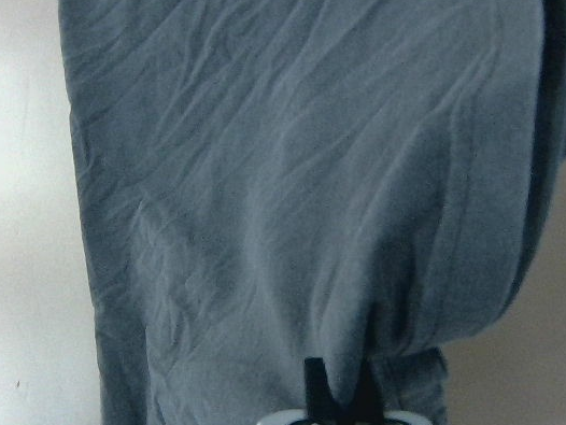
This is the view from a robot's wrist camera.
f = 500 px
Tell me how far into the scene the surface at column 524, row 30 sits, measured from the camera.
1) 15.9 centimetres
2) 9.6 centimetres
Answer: 1)
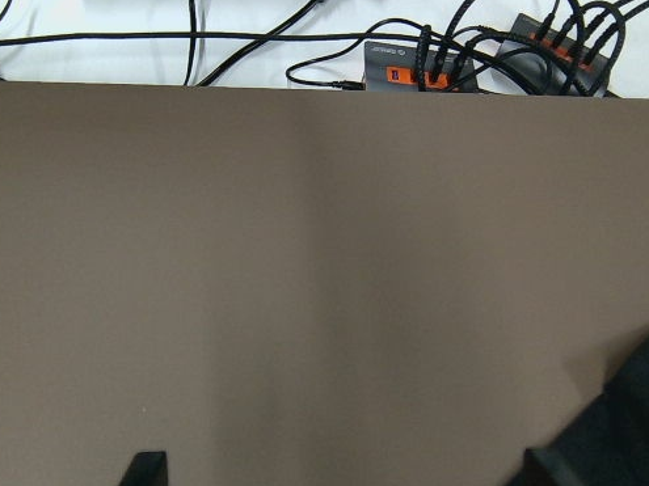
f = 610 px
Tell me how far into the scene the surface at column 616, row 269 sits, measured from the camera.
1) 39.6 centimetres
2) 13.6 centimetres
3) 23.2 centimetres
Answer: 1)
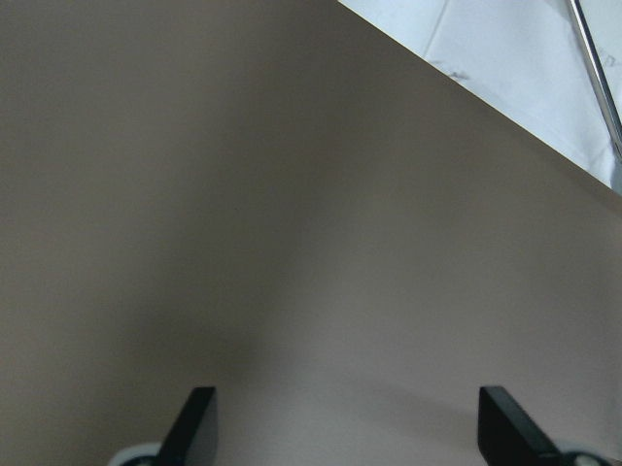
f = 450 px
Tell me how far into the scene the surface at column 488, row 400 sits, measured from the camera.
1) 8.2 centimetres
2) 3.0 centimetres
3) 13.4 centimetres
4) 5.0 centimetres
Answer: 3)
